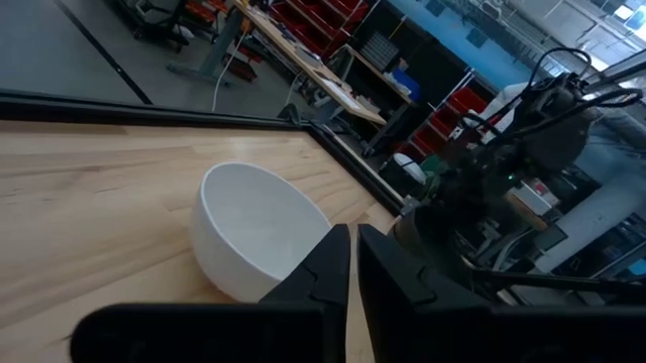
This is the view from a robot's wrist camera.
Operator: how far is the white bowl located at (x=258, y=223) in front of gripper along the direction its pointing
Round it.
Robot: Approx. 9in.
Operator: From the jaws, how far left or right is the white bowl located at (x=258, y=223)? Round it.
Robot: Left by 3in.
